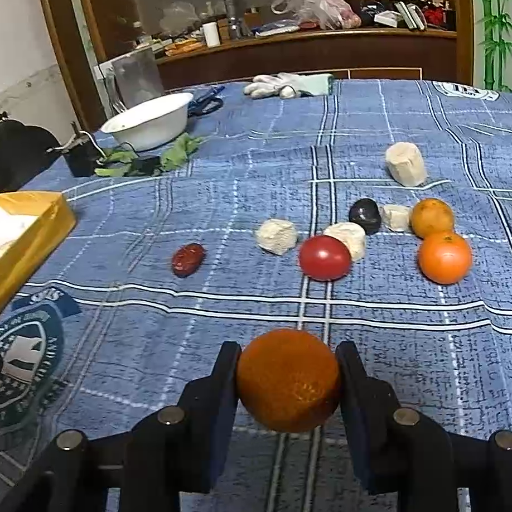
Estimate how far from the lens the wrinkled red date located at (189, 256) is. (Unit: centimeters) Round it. 24 cm.
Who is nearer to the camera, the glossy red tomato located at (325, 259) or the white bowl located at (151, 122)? The glossy red tomato.
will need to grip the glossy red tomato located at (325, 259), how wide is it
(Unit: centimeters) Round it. 3 cm.
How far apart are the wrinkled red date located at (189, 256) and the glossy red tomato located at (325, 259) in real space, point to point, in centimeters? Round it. 10 cm.
